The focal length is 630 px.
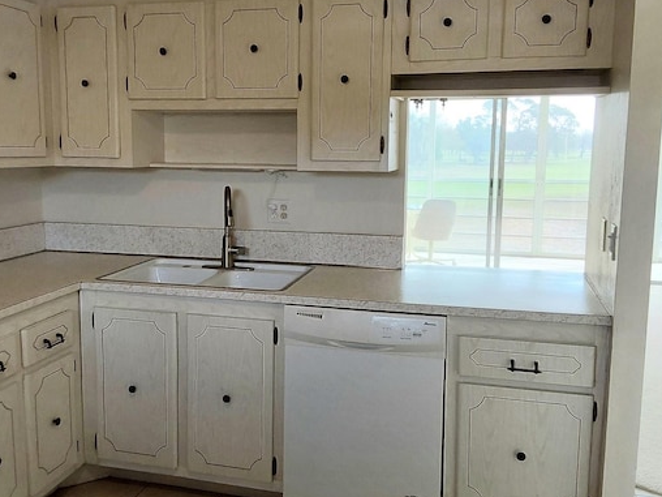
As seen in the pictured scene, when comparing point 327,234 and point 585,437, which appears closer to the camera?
point 585,437

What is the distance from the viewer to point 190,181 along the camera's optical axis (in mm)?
3052

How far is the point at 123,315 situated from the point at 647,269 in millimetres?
1924

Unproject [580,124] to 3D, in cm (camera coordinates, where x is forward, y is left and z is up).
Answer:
(487, -191, 95)

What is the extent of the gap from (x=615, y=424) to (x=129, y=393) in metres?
1.83

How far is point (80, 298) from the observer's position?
2545mm

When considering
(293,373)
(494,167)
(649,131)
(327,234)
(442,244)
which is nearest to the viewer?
(649,131)

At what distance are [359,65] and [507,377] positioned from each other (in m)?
1.31

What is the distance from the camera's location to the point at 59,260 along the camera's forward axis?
2976mm

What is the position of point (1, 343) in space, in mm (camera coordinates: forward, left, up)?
(2108, 1120, -324)

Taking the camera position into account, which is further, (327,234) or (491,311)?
(327,234)

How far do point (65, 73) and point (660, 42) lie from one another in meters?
2.35

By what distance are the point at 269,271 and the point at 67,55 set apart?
133cm

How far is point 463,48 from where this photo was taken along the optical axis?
2.42 m

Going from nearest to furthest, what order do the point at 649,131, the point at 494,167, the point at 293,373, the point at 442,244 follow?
the point at 649,131 < the point at 293,373 < the point at 494,167 < the point at 442,244

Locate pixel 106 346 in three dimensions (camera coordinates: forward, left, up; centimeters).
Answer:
(256, 92, -40)

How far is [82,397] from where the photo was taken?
2.61m

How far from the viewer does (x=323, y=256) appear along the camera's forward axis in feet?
9.67

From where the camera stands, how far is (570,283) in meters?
2.62

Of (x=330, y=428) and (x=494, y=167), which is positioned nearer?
(x=330, y=428)

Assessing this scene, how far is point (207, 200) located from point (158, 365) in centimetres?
88

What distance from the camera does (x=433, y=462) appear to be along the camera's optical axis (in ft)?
7.61

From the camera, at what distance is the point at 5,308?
83.0 inches
